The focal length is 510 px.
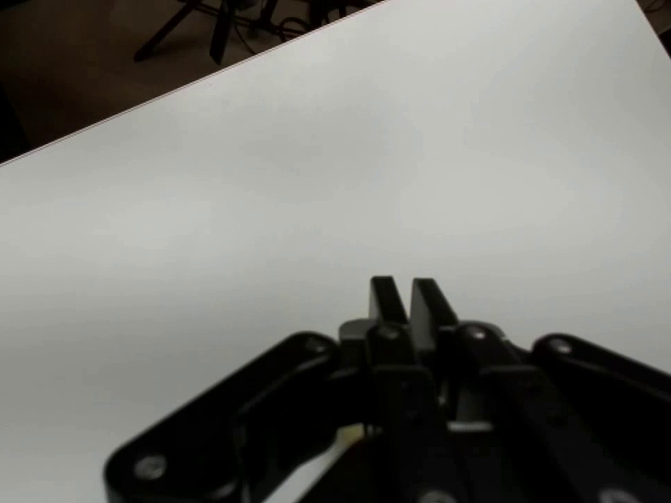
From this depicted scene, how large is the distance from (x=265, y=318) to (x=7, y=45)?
3.602 ft

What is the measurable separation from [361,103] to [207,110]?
5.38 inches

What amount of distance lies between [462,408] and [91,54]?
1270 millimetres

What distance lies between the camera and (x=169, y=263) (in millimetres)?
368

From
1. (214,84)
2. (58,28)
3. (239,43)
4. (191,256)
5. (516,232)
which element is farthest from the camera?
(239,43)

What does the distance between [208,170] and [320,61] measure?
5.62 inches

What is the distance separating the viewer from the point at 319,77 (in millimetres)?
443

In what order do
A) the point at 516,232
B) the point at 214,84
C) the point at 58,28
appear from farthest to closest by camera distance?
the point at 58,28 → the point at 516,232 → the point at 214,84

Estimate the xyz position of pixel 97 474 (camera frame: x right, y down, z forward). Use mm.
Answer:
(-154, 144, 325)

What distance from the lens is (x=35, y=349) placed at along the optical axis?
32.6 centimetres

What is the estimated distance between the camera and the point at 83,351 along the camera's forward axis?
0.336 metres

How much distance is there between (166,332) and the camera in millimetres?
358

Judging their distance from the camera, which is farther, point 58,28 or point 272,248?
point 58,28

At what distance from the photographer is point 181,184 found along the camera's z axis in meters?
0.383

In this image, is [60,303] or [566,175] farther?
[566,175]

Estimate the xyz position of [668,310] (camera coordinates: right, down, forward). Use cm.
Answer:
(34.4, 6.1, 54.6)

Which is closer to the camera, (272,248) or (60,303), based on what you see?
(60,303)

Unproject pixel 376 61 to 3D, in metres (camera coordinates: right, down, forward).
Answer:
(0.037, -0.173, 0.467)

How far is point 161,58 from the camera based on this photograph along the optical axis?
1198 mm

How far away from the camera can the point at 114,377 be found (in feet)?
1.114

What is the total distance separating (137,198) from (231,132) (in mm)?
91

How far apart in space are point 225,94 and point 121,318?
0.191 metres

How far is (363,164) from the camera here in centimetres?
44.4
